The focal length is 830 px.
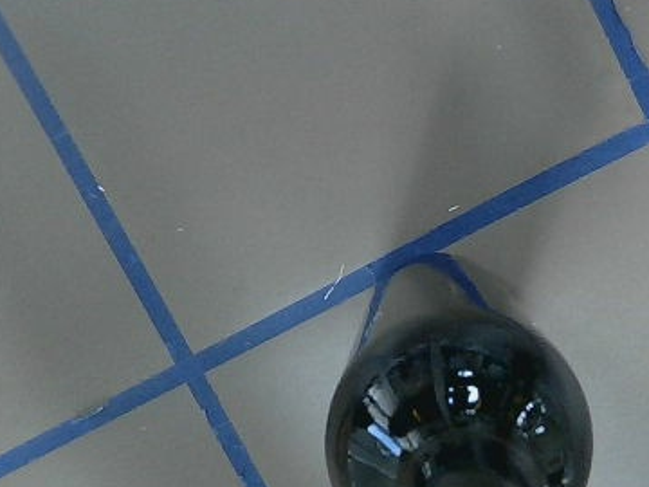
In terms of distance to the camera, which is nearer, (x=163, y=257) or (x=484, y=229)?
(x=484, y=229)

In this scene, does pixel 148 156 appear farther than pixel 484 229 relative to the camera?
Yes

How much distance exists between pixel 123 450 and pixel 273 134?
169 millimetres

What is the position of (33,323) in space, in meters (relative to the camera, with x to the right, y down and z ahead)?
(-0.137, 0.039, 0.414)

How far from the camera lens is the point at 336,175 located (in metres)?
0.376

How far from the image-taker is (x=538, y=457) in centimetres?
20.5

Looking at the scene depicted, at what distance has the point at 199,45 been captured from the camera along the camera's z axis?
382mm

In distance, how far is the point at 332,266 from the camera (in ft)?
1.249

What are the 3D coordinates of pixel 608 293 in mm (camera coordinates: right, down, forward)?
(125, 22, 356)

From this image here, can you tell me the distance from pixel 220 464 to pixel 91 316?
0.093 m

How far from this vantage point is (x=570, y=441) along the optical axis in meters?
0.214

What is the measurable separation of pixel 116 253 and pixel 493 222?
174 millimetres

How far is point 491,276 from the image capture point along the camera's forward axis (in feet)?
1.200

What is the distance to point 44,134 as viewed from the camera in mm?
402

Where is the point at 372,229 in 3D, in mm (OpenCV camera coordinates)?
(21, -6, 375)

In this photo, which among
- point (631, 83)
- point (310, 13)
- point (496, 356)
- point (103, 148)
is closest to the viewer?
point (496, 356)

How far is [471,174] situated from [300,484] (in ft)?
0.549

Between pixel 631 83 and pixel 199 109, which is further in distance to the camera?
pixel 199 109

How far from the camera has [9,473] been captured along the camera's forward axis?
16.79 inches

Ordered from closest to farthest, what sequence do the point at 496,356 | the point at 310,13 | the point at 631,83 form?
the point at 496,356
the point at 631,83
the point at 310,13

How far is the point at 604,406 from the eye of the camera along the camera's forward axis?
1.188 feet

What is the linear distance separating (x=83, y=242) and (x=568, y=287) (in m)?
0.224

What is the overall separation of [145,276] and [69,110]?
0.082m
